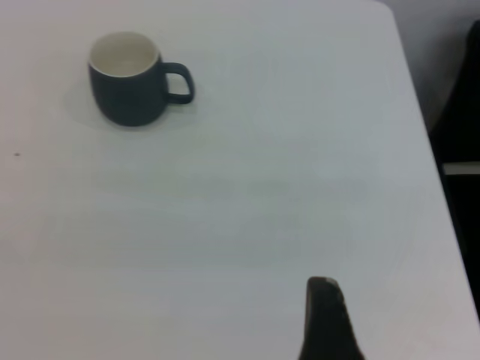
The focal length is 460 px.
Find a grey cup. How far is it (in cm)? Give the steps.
Location: (132, 78)
Edge pixels: (116, 33), (158, 118)
Size in the image = √((158 − 116)² + (118 − 33)²) = 95 px
Real size ≈ 11.5 cm
Distance = focal length × real size ÷ size in the image = 460 × 11.5 ÷ 95 = 55.7 cm
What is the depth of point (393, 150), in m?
0.583
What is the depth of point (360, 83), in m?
0.640
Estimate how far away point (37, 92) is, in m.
0.606
